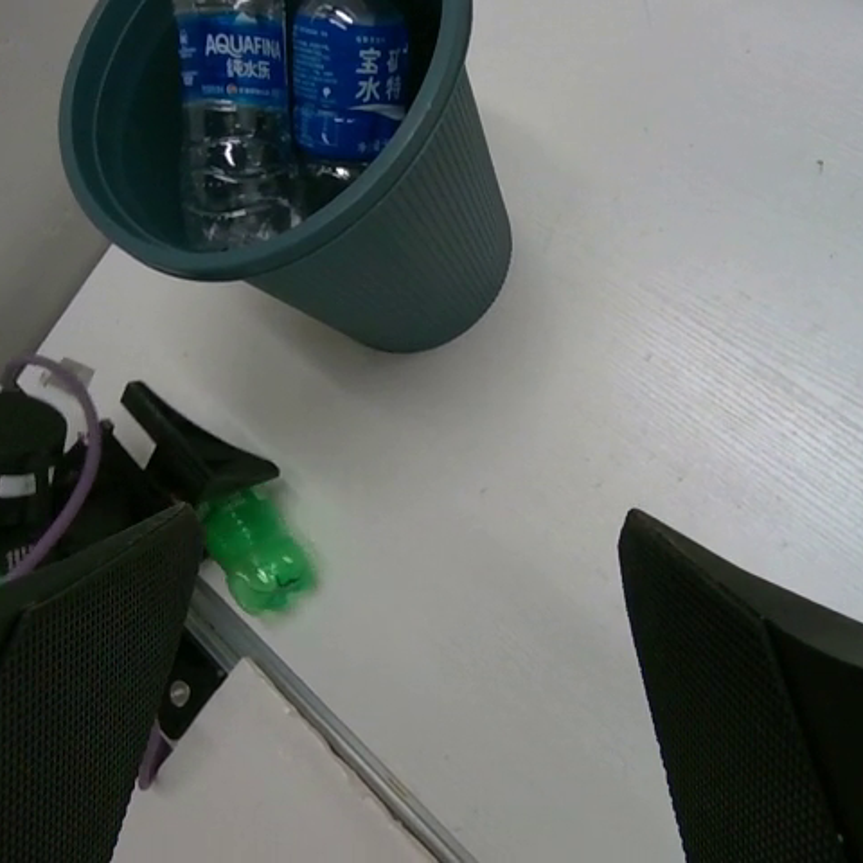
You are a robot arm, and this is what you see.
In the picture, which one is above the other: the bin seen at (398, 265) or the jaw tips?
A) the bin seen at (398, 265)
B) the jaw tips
A)
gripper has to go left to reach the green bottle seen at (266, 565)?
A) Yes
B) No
A)
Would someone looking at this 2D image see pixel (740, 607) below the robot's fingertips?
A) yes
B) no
A)
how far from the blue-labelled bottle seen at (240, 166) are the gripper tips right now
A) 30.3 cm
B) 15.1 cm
A)
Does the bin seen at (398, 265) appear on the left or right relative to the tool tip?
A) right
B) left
B)
